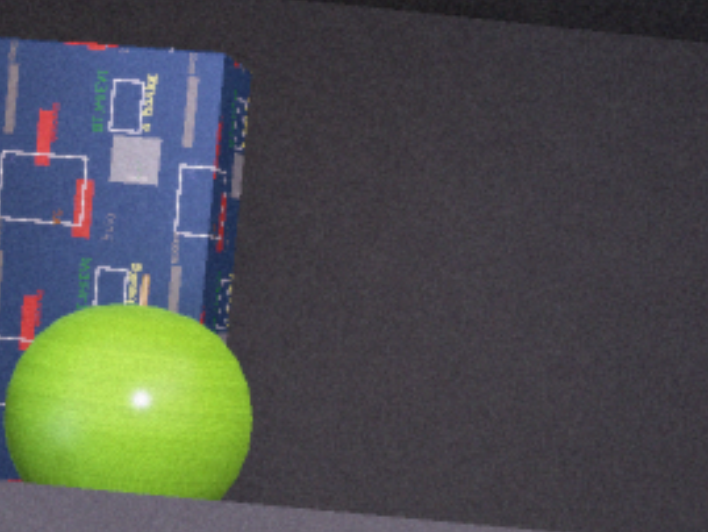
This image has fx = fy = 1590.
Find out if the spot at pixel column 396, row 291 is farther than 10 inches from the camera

Yes

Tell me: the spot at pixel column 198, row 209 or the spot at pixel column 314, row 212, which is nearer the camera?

The spot at pixel column 198, row 209

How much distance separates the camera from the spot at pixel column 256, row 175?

26.5 inches

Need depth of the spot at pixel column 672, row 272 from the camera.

26.4 inches

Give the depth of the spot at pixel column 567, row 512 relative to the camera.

24.8 inches

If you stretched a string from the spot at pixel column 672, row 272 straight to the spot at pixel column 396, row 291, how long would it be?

4.6 inches

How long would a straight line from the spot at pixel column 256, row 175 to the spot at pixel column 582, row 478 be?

7.3 inches

